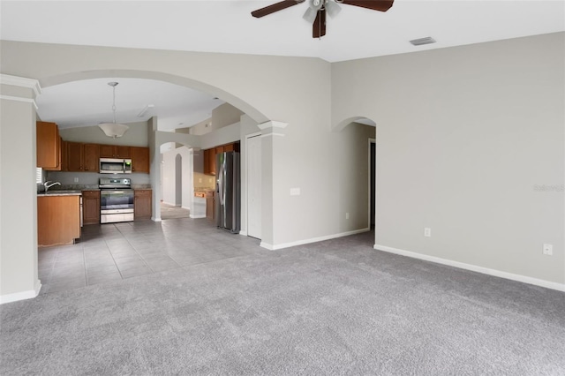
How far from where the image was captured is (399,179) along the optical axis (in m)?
4.39

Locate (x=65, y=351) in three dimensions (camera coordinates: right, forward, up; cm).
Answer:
(-151, 194, -114)

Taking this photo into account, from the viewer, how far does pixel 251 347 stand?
198cm

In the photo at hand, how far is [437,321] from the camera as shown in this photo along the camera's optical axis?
91.9 inches

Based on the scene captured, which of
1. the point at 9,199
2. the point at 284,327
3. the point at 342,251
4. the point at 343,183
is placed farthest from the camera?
the point at 343,183

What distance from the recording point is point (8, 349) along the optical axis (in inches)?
77.6

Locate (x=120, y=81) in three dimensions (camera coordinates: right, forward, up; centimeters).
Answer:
(-273, 470, 180)

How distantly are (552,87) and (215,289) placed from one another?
14.2 feet

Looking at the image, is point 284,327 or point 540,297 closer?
point 284,327

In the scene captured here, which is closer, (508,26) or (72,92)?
(508,26)

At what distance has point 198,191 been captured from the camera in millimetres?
8984

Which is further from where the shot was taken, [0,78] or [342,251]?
[342,251]

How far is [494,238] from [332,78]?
366cm

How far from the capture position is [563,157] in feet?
9.95

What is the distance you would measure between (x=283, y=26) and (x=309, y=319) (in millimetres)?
3299

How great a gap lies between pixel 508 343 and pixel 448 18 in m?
3.20

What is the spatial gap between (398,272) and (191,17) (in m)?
3.79

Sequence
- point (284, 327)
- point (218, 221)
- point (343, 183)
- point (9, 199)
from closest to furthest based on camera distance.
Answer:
point (284, 327)
point (9, 199)
point (343, 183)
point (218, 221)

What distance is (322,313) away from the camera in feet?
8.08

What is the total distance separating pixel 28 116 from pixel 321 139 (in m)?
4.07

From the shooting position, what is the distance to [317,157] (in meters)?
5.14

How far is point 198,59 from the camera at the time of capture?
3.75m

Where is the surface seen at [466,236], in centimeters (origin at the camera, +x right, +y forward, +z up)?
(245, 371, -65)
